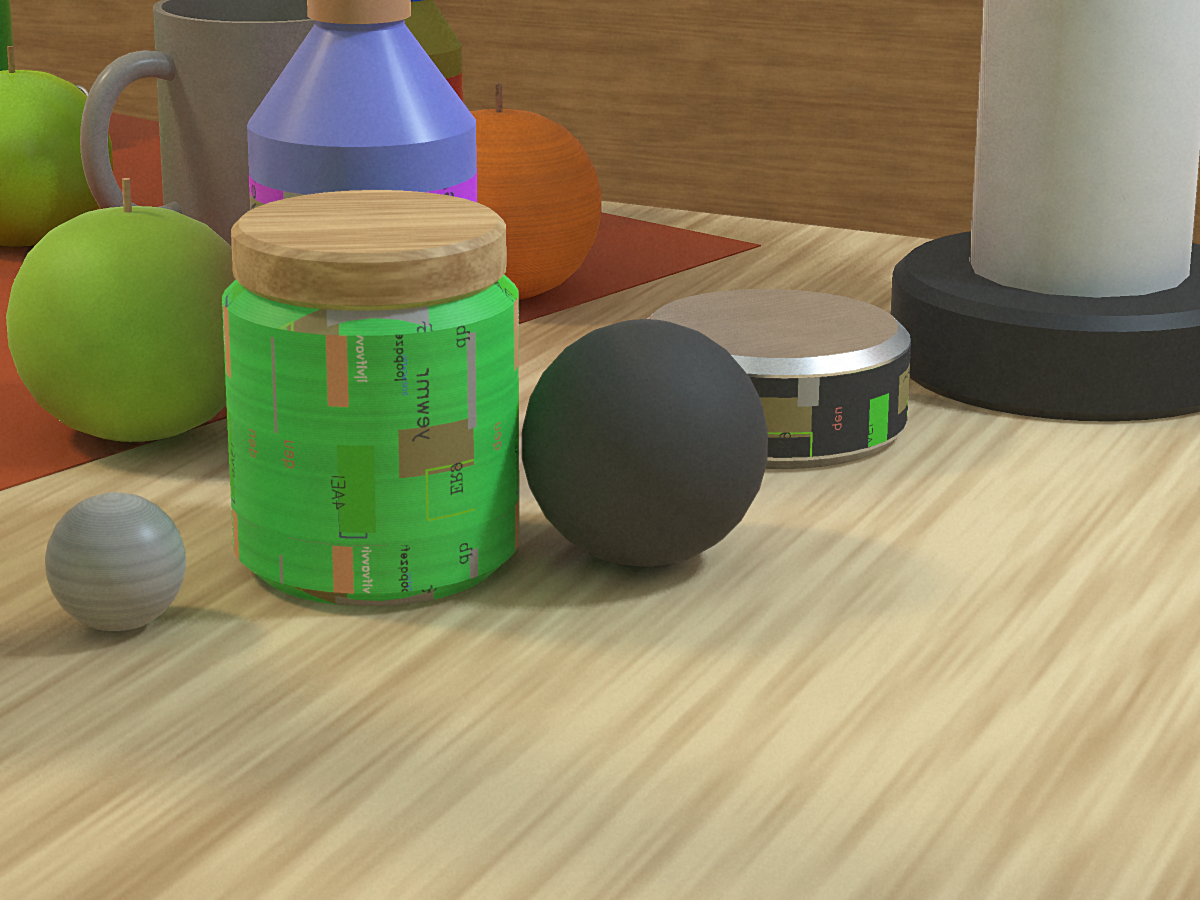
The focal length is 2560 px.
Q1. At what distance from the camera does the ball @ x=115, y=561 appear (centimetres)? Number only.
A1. 63.4

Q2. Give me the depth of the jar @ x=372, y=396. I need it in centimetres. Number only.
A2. 64.5

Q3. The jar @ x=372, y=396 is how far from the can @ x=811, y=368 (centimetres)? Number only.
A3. 16.7

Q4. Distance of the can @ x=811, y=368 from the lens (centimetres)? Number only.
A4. 76.1

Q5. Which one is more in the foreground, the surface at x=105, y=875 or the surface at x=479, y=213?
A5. surface at x=105, y=875

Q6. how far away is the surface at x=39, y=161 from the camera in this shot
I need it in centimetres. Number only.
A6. 97.9

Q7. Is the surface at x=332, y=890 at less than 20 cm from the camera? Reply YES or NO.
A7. NO.

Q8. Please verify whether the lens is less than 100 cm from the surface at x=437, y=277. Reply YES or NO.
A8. YES.

